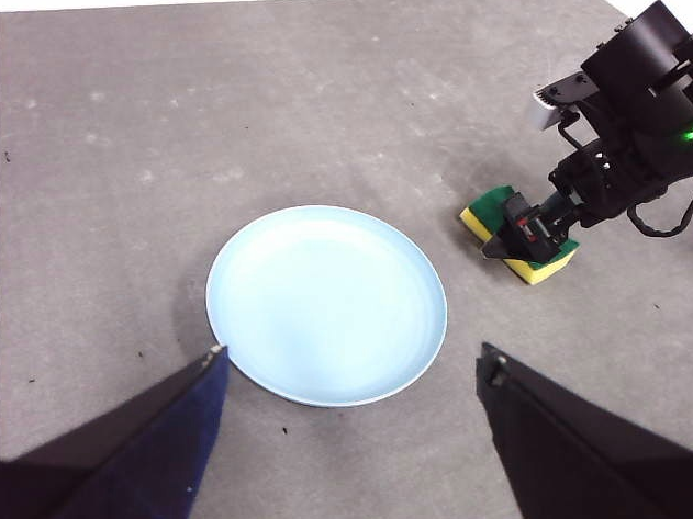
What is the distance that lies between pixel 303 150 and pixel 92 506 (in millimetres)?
513

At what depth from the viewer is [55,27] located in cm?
62.8

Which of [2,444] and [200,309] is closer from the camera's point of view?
[2,444]

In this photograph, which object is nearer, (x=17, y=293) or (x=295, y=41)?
(x=17, y=293)

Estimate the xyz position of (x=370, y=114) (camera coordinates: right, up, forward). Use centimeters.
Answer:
(3.0, 18.2, 62.7)

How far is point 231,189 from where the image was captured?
1.661ft

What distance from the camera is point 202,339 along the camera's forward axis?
1.300ft

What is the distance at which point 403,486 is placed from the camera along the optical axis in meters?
0.35

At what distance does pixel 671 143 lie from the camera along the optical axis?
0.34 metres

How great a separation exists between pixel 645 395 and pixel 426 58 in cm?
53.7

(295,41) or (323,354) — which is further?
(295,41)

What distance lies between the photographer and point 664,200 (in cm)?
61.6

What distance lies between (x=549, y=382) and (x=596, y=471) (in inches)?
1.10

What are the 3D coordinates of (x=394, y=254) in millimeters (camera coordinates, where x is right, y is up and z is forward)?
(46, 5, 468)

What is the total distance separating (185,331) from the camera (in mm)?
398

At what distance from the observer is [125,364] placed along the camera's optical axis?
37.3 cm

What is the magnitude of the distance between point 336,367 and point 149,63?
1.497 feet
